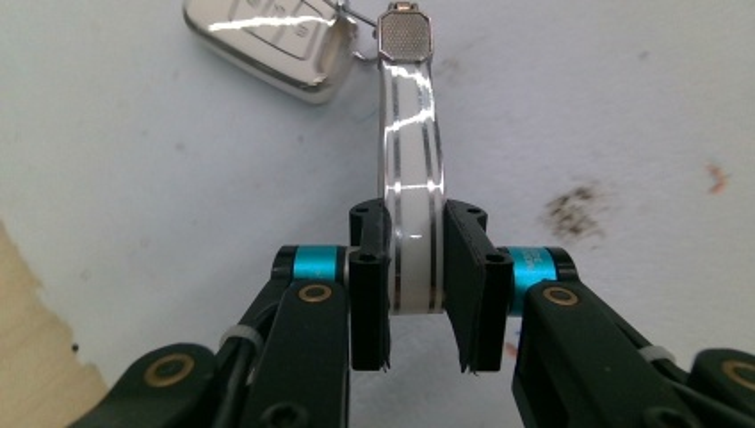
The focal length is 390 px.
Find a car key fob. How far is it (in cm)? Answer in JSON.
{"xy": [284, 38], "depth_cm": 14.5}
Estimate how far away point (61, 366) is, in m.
0.149
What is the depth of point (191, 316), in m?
0.147
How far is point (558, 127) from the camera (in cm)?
14.9
